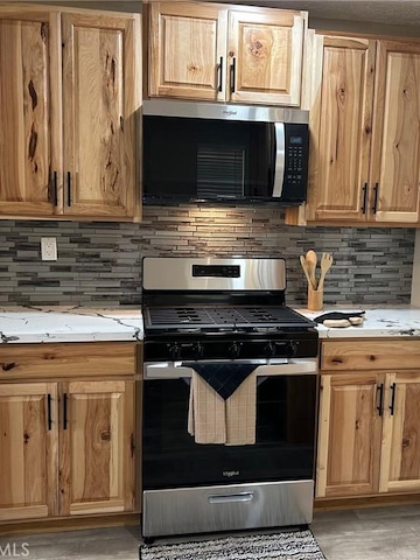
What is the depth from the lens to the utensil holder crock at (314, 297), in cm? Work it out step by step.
Edge pixels: (310, 287), (310, 311)
Physical size across the line of sight: about 12.8 cm
Apparent size = 311 - 287 = 24 px
Focal length: about 530 px
Distance from the camera = focal length * physical size / apparent size = 530 * 12.8 / 24 = 282.7 cm
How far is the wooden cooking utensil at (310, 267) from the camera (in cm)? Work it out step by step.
Edge pixels: (310, 249), (312, 290)
Physical size across the line of sight: about 22.1 cm
Apparent size = sqrt((312 - 310)^2 + (290 - 249)^2) = 41 px
Distance from the camera = focal length * physical size / apparent size = 530 * 22.1 / 41 = 285.7 cm
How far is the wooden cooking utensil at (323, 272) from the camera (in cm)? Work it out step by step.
Edge pixels: (327, 252), (322, 289)
Physical size across the line of sight: about 20.1 cm
Apparent size = sqrt((327 - 322)^2 + (289 - 252)^2) = 37 px
Distance from the camera = focal length * physical size / apparent size = 530 * 20.1 / 37 = 287.9 cm
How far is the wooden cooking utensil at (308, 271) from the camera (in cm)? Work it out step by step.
Edge pixels: (307, 251), (311, 288)
Physical size across the line of sight: about 20.3 cm
Apparent size = sqrt((311 - 307)^2 + (288 - 251)^2) = 37 px
Distance from the camera = focal length * physical size / apparent size = 530 * 20.3 / 37 = 290.8 cm
